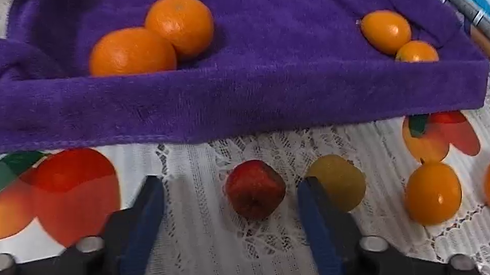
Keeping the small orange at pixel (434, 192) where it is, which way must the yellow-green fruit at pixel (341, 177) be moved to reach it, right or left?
right
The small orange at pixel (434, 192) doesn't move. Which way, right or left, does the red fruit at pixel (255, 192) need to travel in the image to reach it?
right
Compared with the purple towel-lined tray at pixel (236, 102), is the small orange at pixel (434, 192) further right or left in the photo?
right
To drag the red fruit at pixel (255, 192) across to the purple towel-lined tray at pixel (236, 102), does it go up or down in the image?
up
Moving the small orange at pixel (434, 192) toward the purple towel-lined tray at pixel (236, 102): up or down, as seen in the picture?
up
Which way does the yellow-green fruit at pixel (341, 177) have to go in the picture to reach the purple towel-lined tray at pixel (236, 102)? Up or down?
up
